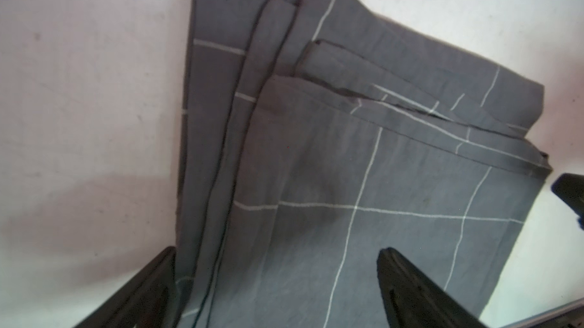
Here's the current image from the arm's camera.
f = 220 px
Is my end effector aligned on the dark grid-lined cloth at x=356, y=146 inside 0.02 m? No.
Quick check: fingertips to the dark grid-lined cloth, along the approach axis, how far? 0.031 m more.
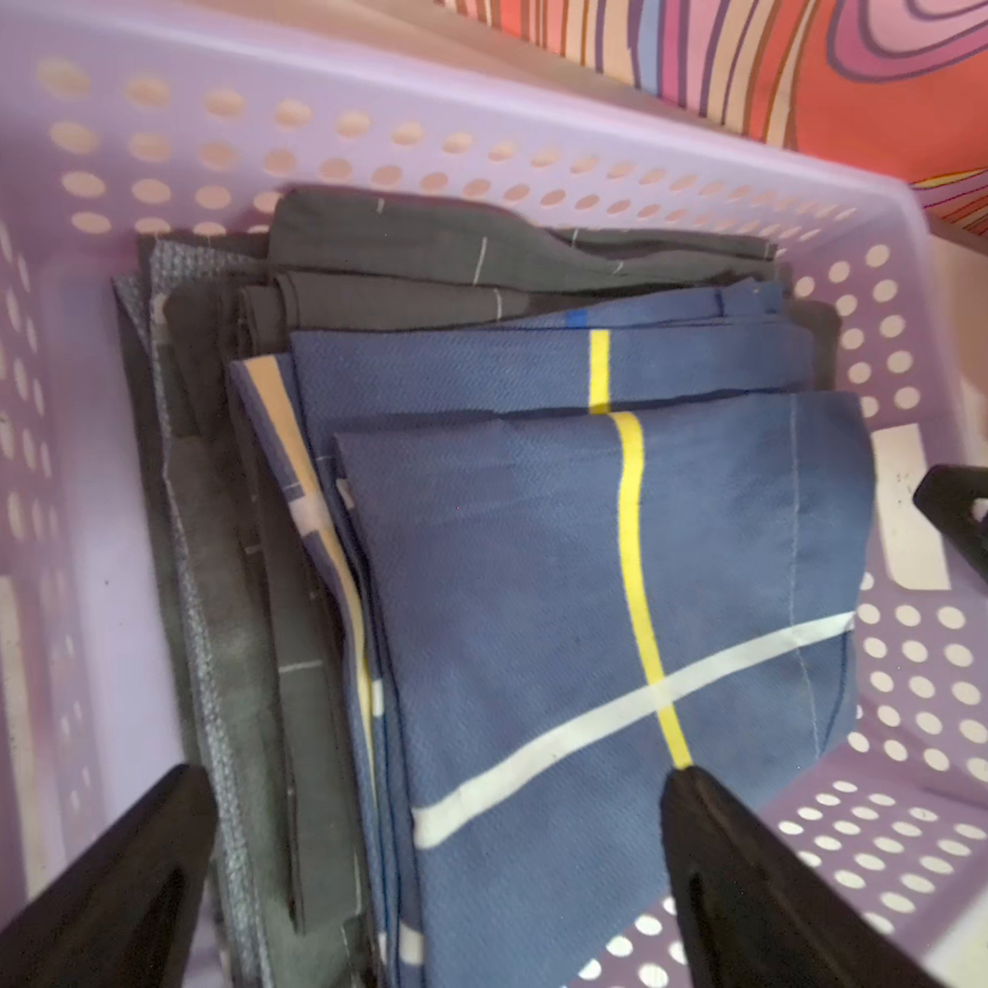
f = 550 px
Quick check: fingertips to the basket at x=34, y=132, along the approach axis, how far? 0.071 m more.
